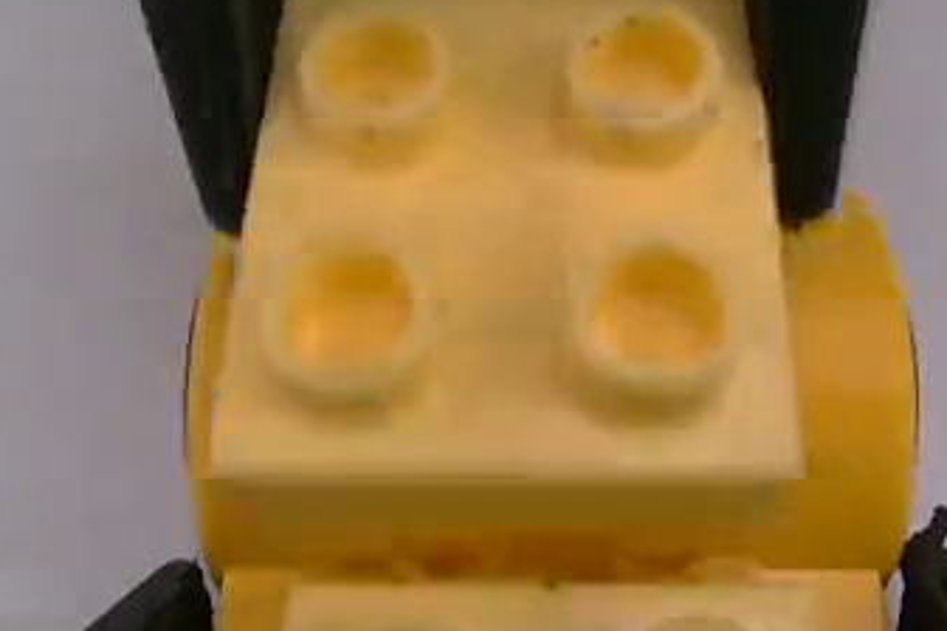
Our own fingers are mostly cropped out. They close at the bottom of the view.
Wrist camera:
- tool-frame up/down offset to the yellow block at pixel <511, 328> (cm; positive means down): -3.7
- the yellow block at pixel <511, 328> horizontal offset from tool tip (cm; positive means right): -0.3
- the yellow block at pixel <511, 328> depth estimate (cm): 6.7
